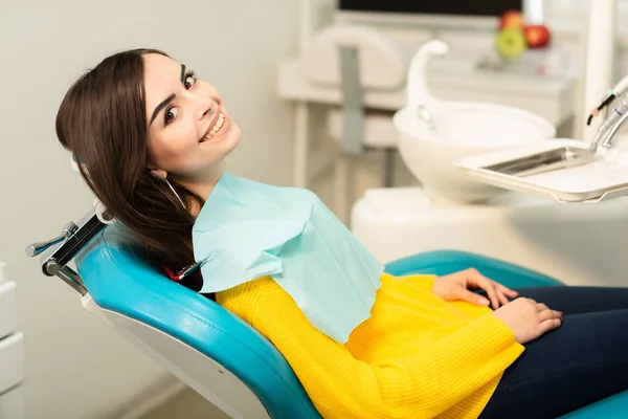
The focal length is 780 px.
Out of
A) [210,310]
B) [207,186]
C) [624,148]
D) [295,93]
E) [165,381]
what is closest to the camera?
[210,310]

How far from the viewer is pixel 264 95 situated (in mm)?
2732

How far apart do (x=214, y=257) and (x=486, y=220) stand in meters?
0.82

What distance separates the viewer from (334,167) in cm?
321

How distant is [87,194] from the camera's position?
1955 millimetres

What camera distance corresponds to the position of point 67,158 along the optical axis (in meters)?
1.86

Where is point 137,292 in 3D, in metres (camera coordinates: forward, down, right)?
(1.03, 0.11, -0.23)

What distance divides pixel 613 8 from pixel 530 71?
814 millimetres

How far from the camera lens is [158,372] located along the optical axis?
225 cm

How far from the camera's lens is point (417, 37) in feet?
9.89

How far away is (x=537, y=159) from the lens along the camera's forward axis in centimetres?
148

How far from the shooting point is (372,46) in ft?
7.85

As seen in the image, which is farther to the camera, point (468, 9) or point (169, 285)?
point (468, 9)

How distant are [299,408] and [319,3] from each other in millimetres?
2152

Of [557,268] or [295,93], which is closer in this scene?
[557,268]

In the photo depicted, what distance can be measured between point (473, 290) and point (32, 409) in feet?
3.61

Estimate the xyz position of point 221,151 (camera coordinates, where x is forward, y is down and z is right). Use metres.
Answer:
(1.13, -0.09, -0.14)

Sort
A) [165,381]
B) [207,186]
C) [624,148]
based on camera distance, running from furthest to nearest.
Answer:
[165,381] → [624,148] → [207,186]

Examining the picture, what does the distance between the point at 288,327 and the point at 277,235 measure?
0.14 m

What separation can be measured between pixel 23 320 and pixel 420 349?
3.43 feet

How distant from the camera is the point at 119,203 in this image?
1.06 metres

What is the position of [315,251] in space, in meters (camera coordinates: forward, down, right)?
(1.16, 0.06, 0.00)

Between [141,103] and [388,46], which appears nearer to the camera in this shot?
[141,103]
